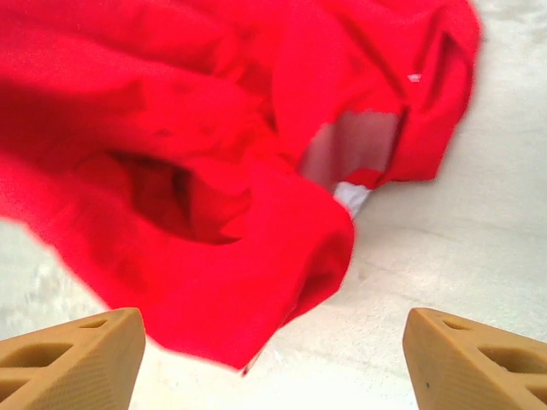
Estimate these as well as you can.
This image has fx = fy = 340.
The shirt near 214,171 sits 22.4 centimeters from the camera.
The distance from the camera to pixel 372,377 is 21.4 centimeters.
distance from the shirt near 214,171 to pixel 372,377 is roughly 16.8 centimeters
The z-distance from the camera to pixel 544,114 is 20.1 centimeters.
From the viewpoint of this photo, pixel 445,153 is 22.4 centimeters away.
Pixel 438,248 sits 21.3 centimeters from the camera.
